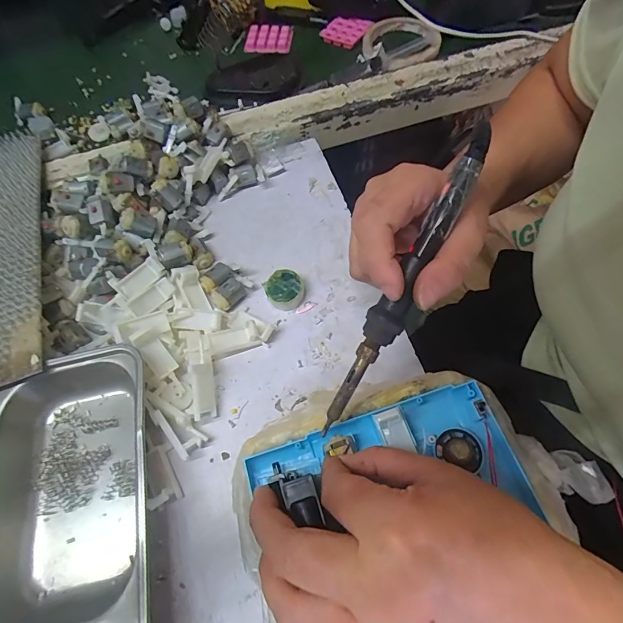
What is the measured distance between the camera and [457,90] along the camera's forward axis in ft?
1.48

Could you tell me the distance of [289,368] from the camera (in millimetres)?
313

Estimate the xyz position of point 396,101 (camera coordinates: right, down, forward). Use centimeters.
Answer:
(9.8, -24.1, 43.7)

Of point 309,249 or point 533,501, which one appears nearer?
point 533,501

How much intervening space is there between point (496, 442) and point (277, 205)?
0.938 ft

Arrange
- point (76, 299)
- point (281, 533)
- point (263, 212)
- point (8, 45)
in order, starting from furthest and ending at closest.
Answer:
point (8, 45)
point (263, 212)
point (76, 299)
point (281, 533)

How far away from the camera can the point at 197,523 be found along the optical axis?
0.27 metres

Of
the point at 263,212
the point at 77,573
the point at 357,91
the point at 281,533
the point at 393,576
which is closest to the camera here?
the point at 393,576

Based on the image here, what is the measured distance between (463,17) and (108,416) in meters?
0.60

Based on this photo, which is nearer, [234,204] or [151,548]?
[151,548]

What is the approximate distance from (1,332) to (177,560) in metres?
0.21

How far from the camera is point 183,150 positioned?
14.63 inches

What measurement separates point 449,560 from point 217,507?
17.8 cm

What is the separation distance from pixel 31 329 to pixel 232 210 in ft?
0.67

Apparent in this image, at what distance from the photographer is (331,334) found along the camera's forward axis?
324mm

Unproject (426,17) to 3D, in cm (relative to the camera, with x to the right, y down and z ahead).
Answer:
(15.0, -38.3, 49.6)

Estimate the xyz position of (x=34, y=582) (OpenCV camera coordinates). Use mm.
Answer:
(-183, 179, 252)

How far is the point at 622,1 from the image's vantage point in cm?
23.2

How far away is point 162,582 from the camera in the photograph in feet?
0.83

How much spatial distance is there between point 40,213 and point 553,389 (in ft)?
1.61

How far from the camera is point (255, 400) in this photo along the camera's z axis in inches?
11.94

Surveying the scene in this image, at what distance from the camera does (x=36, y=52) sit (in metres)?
0.52

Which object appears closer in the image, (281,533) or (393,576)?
(393,576)
